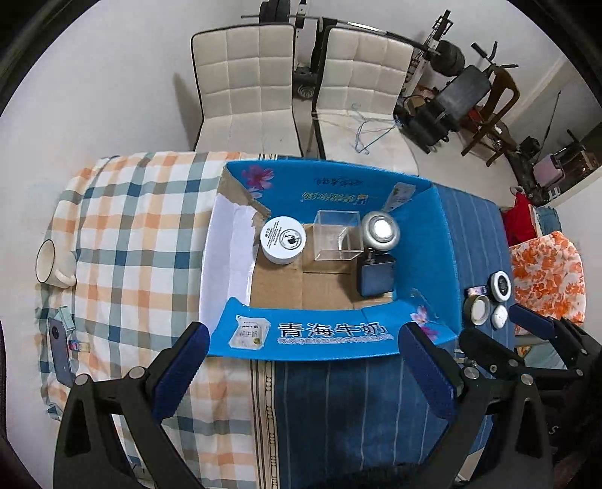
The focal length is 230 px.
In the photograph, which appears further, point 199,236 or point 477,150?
point 477,150

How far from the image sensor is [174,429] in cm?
26.8

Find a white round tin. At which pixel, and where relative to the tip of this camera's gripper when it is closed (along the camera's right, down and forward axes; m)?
(283,239), offset (-0.029, -0.059, 0.211)

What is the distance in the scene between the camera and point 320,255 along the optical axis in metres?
0.38

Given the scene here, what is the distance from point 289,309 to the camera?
34.9cm

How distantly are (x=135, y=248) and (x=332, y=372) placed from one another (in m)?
0.41

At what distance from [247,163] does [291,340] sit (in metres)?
0.24

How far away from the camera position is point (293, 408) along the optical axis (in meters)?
0.31

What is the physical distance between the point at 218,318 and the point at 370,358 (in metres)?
0.25

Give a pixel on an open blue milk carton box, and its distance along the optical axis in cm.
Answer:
[327,335], 28.6 cm

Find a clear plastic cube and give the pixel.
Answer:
[337, 241]

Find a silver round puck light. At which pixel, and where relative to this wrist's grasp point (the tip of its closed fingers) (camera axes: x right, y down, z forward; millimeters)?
[381,230], offset (122, -74, 213)

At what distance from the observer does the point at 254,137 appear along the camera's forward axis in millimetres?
827

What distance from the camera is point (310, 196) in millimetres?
353

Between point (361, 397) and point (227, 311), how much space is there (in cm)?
25.8

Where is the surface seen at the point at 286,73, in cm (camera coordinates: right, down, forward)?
(-6.9, -73.3, 71.4)

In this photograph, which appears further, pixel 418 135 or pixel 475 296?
pixel 418 135

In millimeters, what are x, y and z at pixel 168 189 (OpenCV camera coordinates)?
(-266, -130, 387)

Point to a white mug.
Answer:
(51, 263)

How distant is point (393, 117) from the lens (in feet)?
3.11

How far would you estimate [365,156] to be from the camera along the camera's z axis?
2.742 ft

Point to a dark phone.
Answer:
[60, 350]

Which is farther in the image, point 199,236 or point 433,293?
point 199,236
